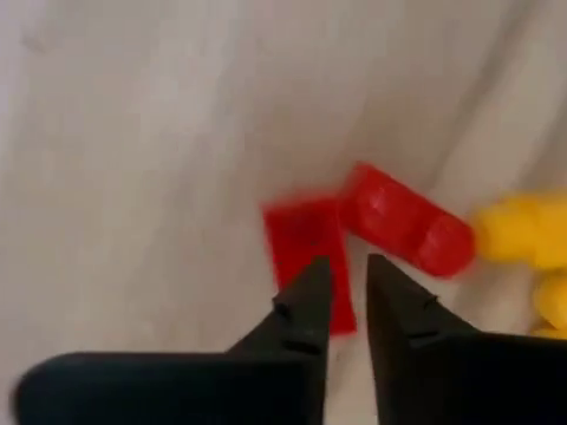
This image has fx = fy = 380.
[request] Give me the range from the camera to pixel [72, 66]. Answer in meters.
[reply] Around 0.169 meters.
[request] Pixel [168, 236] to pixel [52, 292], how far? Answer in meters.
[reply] Around 0.065 meters.
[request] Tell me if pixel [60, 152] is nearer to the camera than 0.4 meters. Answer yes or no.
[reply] Yes.
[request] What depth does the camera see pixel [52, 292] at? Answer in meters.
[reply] Around 0.191 meters.
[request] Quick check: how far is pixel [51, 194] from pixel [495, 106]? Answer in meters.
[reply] Around 0.215 meters.
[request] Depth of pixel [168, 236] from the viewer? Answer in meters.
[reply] Around 0.188 meters.
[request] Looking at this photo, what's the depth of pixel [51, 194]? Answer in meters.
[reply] Around 0.180 meters.
